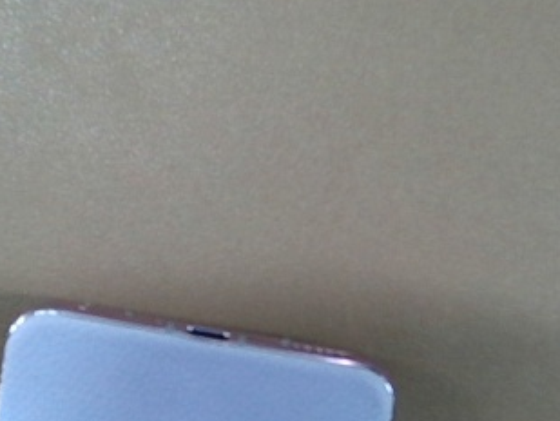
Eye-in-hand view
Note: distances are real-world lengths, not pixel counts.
How far from the spot at (x=388, y=102) is the spot at (x=493, y=35)? No need to be exact.
1 inch

How far away does the spot at (x=173, y=204) sit from the point where this was shot?
A. 10 inches B. 19 inches C. 3 inches D. 6 inches
D

Let me check the distance from the spot at (x=173, y=204) to the spot at (x=403, y=256).
A. 1 inch B. 3 inches C. 2 inches
C

What's the camera depth reading for the spot at (x=388, y=102)?
A. 6 inches B. 3 inches
A

distance from the spot at (x=57, y=256) to the spot at (x=256, y=169)?
A. 1 inch B. 4 inches C. 3 inches D. 2 inches
D

